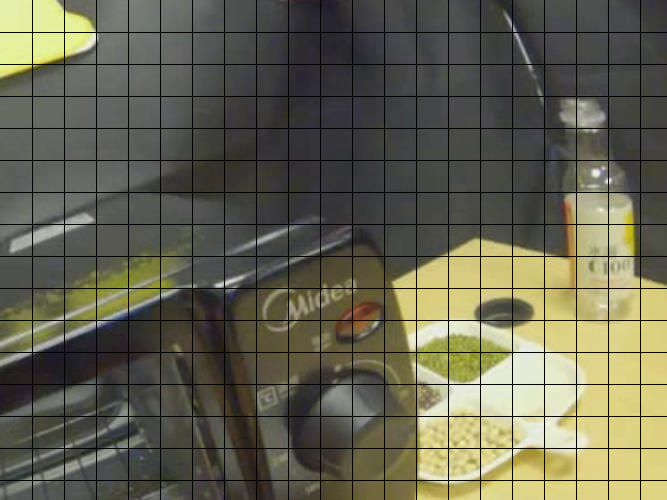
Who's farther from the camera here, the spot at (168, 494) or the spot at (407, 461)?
the spot at (168, 494)

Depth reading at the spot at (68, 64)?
roughly 17.9 inches

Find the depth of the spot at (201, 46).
roughly 21.2 inches

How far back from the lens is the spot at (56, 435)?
roughly 11.3 inches

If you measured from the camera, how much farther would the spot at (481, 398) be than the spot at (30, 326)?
roughly 8.5 inches

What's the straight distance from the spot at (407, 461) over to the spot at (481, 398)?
roughly 7.2 inches

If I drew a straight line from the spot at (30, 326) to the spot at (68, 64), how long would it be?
roughly 17.8 inches

